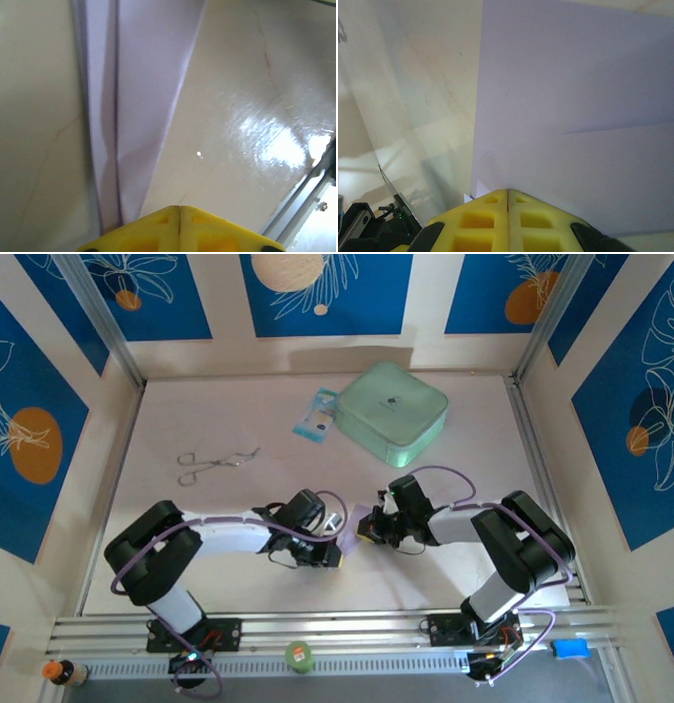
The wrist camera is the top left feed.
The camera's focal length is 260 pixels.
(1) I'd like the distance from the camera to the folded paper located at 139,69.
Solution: ~9 cm
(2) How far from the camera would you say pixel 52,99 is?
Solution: ~7 cm
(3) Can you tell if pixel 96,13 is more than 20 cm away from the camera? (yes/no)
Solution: no
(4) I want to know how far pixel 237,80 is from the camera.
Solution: ~12 cm
